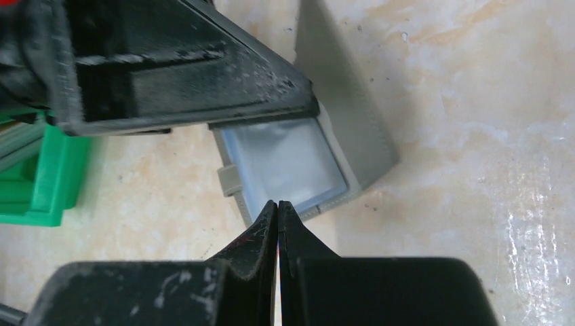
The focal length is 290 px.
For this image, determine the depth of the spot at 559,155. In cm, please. Depth: 14.3cm.
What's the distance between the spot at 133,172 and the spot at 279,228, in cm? I get 24.1cm.
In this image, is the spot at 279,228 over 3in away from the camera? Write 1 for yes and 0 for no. 1
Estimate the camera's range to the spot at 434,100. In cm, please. The camera is 17.0cm from the spot at 434,100.
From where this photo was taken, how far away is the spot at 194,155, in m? 0.255m, roughly.
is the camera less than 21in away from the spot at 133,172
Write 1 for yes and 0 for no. 1
